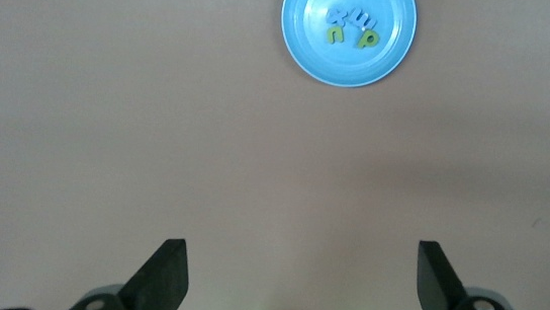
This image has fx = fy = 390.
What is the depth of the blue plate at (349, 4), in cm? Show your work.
True size ~ 19.8 cm
Edges: (282, 18), (416, 18)
Size in pixels = 416 - 282 = 134 px
Distance from the camera = focal length * true size / size in pixels = 390 * 19.8 / 134 = 57.6 cm
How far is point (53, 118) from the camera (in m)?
0.645
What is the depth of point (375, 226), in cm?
66.3
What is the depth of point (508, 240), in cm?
66.1
